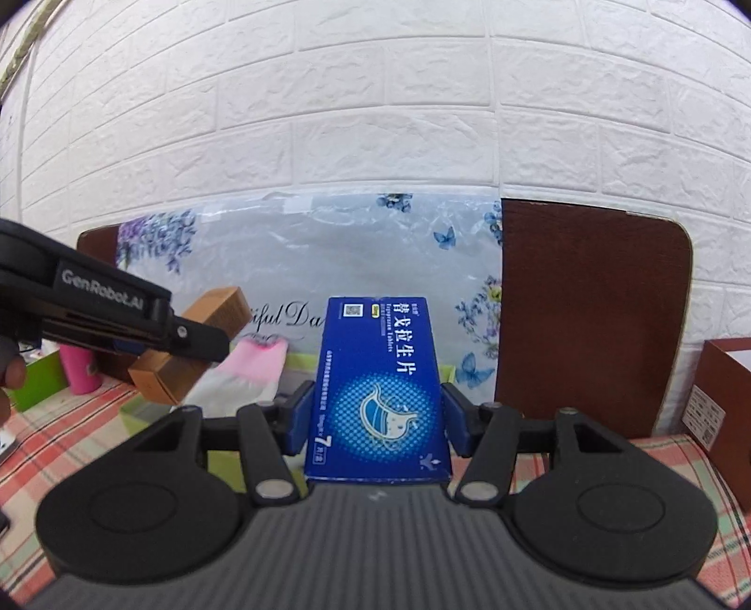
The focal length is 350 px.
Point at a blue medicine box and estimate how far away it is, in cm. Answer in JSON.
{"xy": [376, 415], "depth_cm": 12.2}
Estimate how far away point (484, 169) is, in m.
0.294
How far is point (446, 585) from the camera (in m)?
0.035
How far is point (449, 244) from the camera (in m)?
0.298
